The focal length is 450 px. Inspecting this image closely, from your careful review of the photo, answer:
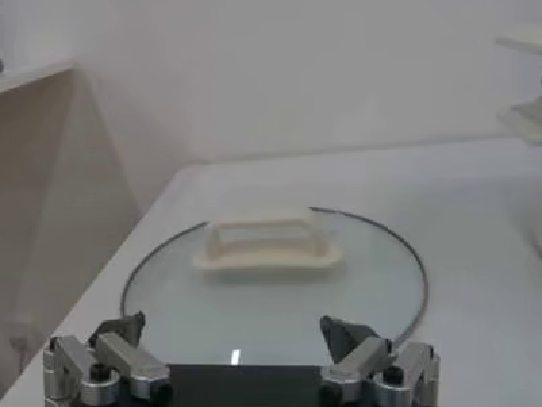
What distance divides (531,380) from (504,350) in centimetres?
2.7

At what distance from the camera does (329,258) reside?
15.70 inches

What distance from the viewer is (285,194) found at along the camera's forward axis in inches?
23.58

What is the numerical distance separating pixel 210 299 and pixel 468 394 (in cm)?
21.1

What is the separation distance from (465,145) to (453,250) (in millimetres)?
295

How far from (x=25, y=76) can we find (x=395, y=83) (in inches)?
20.73

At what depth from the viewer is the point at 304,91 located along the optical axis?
0.693 m

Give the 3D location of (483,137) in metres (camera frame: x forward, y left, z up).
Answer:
(0.697, -0.307, 0.096)

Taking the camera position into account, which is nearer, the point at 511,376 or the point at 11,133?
the point at 511,376

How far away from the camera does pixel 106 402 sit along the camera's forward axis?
0.139 meters

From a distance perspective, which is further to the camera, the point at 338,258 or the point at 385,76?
the point at 385,76

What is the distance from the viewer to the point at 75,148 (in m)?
0.765

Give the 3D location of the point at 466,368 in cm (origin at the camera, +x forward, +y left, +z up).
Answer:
(30.7, -12.8, -10.9)

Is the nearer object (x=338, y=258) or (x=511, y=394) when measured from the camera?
(x=511, y=394)

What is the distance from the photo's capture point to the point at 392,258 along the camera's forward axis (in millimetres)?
431

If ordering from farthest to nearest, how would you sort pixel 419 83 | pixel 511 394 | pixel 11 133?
pixel 11 133
pixel 419 83
pixel 511 394

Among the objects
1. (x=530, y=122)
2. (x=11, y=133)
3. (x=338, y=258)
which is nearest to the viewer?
(x=530, y=122)

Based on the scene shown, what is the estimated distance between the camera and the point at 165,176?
2.523ft

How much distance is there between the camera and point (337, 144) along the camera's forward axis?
71.8 cm

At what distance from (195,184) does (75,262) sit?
0.376 metres

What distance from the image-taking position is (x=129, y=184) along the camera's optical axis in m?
0.783

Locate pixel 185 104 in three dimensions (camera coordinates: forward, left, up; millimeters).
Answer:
(717, 139, 159)

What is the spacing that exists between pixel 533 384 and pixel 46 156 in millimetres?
776
